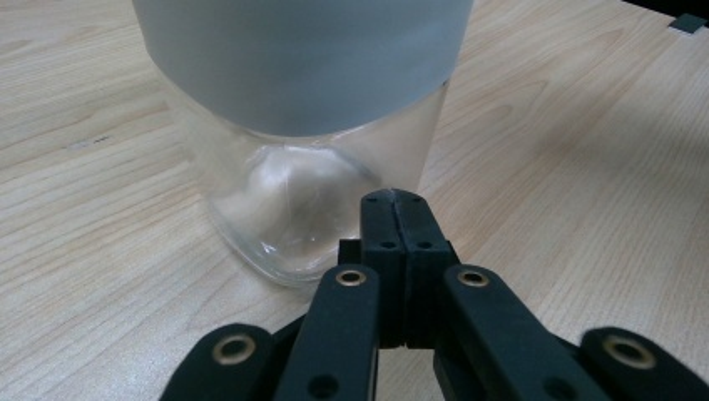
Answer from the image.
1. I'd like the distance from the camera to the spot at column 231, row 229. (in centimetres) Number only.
19.2
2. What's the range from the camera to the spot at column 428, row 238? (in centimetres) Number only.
8.7
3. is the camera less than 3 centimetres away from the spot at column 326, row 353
No
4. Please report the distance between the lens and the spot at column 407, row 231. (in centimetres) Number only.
9.1
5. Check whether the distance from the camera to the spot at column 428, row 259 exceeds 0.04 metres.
Yes
